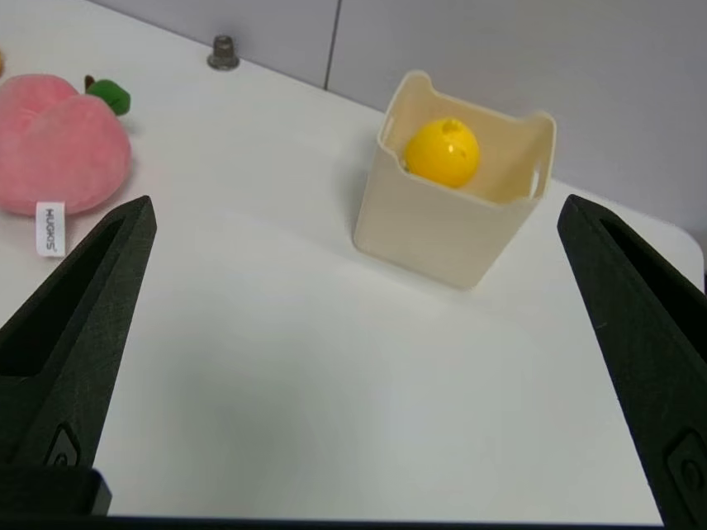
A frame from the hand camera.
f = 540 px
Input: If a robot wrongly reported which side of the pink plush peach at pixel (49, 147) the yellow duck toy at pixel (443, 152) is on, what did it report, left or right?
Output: left
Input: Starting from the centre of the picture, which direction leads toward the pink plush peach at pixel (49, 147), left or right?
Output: left
